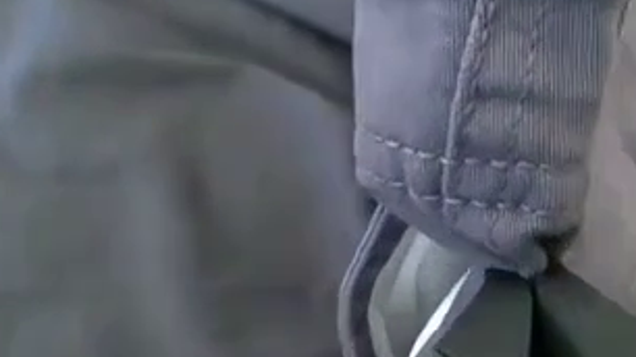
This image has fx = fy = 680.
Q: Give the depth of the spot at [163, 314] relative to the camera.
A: Somewhere near 287 mm.
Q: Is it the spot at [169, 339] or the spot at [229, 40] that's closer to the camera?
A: Closer: the spot at [169, 339]
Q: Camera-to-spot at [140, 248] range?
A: About 296 mm.
